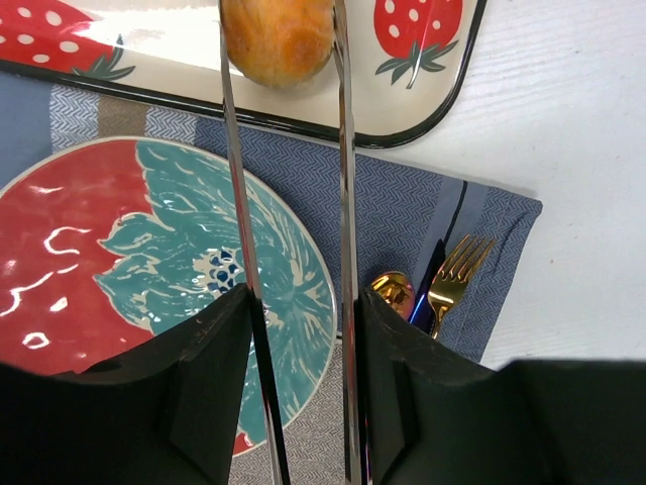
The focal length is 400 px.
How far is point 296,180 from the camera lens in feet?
0.753

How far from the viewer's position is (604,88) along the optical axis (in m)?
0.221

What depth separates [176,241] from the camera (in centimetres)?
23.7

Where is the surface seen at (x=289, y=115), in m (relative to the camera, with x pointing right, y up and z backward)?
(-0.017, 0.074, -0.221)

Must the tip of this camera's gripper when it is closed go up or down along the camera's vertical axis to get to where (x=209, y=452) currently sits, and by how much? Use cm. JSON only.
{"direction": "down", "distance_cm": 3.2}

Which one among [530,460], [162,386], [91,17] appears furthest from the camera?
[91,17]

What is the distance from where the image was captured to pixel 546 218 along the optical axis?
244 mm

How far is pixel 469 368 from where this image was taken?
0.074 metres

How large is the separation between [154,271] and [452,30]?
217mm

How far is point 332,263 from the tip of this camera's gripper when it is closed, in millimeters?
100

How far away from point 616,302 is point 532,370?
294 millimetres

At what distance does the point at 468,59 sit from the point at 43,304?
0.285 meters

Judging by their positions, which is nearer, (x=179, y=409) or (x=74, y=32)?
(x=179, y=409)

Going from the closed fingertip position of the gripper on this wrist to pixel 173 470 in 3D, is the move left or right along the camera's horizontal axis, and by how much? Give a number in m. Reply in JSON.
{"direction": "left", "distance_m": 0.023}

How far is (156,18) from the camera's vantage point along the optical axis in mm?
208

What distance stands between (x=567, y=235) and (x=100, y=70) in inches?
11.51

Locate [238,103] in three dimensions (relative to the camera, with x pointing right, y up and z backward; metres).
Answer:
(-0.045, 0.080, -0.218)

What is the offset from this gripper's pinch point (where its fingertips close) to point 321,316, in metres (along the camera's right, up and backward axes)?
(0.007, -0.024, -0.089)

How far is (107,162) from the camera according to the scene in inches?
8.28

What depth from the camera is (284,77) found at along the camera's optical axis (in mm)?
190

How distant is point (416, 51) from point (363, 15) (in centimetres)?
3.4

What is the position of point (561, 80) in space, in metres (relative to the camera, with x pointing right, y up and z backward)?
(0.137, 0.095, -0.220)

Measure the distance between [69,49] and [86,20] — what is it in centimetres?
1.8

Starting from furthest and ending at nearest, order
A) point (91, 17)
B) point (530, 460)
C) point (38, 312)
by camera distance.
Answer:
point (38, 312)
point (91, 17)
point (530, 460)

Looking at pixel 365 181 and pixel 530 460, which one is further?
pixel 365 181

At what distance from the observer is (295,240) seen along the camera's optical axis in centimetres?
22.4

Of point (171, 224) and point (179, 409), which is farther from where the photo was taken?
point (171, 224)
